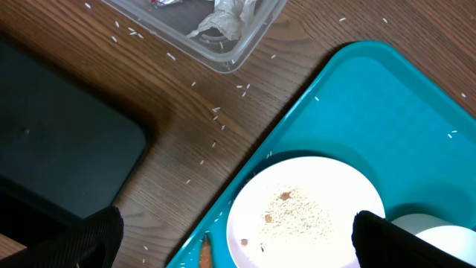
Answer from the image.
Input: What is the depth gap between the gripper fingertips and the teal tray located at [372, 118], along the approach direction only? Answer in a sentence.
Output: The forward distance from the fingertips along the approach axis to the teal tray located at [372, 118] is 18.7 centimeters.
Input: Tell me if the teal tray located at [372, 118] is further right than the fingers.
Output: yes
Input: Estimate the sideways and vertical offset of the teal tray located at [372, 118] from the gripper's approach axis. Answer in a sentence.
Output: In the gripper frame, pointing the fingers straight at the teal tray located at [372, 118] calls for a shift of 15.5 centimeters to the right and 3.3 centimeters down.
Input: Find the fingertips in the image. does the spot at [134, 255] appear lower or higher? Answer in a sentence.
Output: The spot at [134, 255] is lower in the image.
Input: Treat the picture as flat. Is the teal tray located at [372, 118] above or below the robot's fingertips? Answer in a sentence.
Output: The teal tray located at [372, 118] appears above the robot's fingertips in the picture.
